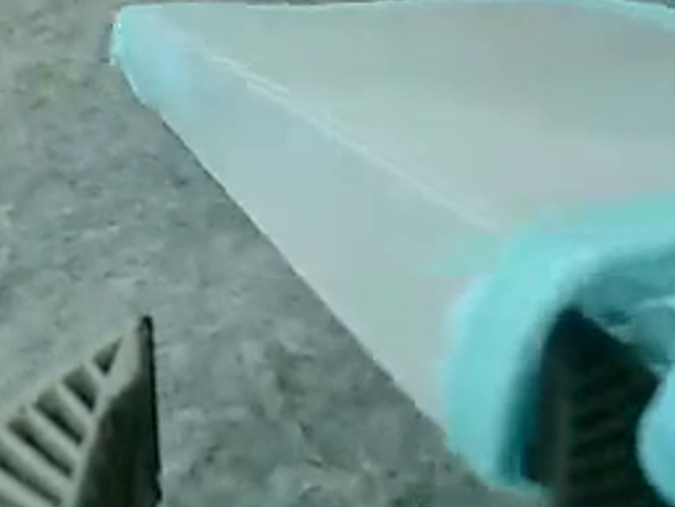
Question: How far are the spot at pixel (122, 482) and the spot at pixel (35, 45) from each other (centimeters)? Number only.
Answer: 20.5

Question: How far are the spot at pixel (442, 482) and the spot at pixel (552, 395) from each other (centimeters)? Number only.
Answer: 12.4

Question: How far are the spot at pixel (145, 250) and the spot at pixel (363, 382) from each other (centimeters)? Number only.
Answer: 5.8

Question: How far from the camera would you say the spot at pixel (177, 408) is (centimeters)? Number only.
Answer: 24.4

Question: The spot at pixel (122, 482) or the spot at pixel (35, 45), farther from camera?
Answer: spot at pixel (35, 45)

Question: Where along the depth axis is the spot at pixel (442, 482), counting from the camera (centimeters)? Number only.
Answer: 23.4

Question: I'm trying to tell which is farther from the camera, the spot at pixel (363, 382) or the spot at pixel (552, 395).
Answer: spot at pixel (363, 382)

